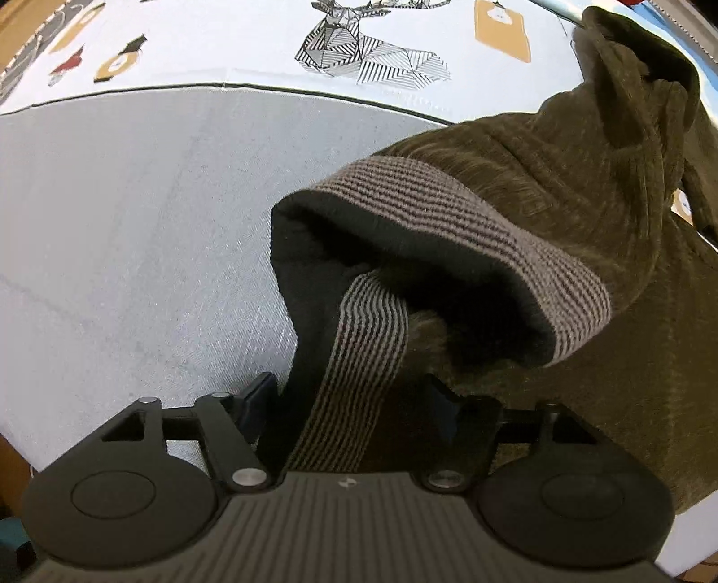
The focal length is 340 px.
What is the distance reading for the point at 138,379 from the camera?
16.7 centimetres

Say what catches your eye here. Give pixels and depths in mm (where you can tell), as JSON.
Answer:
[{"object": "grey striped waistband", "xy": [448, 215]}, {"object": "deer", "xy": [359, 45], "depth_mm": 222}]

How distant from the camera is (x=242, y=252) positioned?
184 mm

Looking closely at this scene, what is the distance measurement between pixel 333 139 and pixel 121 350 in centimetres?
19.1

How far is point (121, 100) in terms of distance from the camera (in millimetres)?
210

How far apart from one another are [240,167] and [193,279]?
0.254 ft

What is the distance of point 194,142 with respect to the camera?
0.655ft

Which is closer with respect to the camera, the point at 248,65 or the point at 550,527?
the point at 550,527

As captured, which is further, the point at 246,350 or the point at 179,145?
the point at 179,145

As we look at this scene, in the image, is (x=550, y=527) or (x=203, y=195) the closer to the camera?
(x=550, y=527)

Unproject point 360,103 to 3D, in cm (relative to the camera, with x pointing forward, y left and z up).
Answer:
(20.8, -0.7, 13.8)

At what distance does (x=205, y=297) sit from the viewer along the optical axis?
178mm

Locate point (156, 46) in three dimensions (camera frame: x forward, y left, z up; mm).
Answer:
(226, 199, 260)

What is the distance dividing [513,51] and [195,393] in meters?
0.389

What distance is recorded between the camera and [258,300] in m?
0.178

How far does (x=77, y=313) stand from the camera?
0.174m

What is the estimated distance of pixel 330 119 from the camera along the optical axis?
204 millimetres

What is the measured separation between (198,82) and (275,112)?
8.7 centimetres
